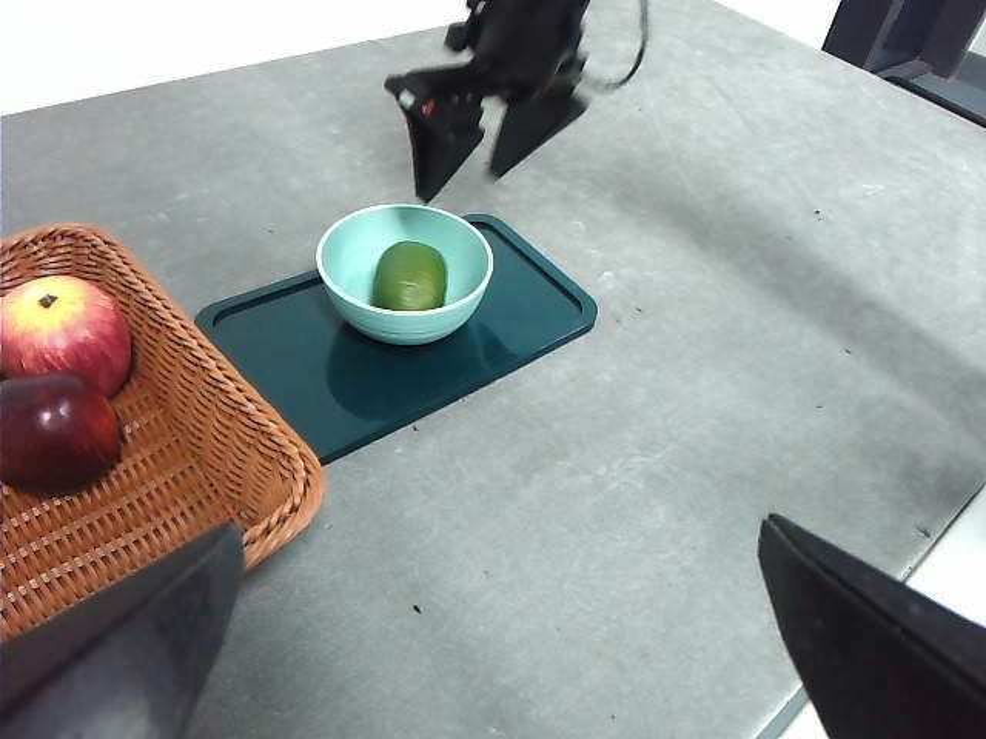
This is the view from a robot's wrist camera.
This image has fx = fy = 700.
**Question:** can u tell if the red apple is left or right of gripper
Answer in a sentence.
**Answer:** For alignment with the red apple, the direction of travel is left.

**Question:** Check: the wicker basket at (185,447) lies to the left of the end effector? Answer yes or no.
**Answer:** yes

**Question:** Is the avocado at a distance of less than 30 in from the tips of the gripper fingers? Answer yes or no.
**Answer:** yes

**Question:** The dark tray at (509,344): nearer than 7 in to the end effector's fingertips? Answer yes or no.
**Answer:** no

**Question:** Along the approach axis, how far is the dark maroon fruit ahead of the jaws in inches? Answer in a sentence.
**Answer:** Moving straight along its axis, the tool tip reaches the level of the dark maroon fruit after 8.6 in.

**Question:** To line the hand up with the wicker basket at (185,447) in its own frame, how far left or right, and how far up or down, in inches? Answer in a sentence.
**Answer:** To line the gripper up with the wicker basket at (185,447) in its own frame, it should move 7.5 in to the left and 4.6 in down.

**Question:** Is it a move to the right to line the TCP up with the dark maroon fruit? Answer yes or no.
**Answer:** no

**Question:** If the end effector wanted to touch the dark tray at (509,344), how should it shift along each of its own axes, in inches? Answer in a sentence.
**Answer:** The TCP reaches the dark tray at (509,344) after a tool-frame translation of 0.1 in to the right, 3.5 in down and 15.0 in forward.

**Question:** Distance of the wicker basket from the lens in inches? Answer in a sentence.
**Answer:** Along the camera's viewing axis, the wicker basket is 16.4 in out.

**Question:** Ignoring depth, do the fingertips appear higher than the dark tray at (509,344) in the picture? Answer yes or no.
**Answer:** No.

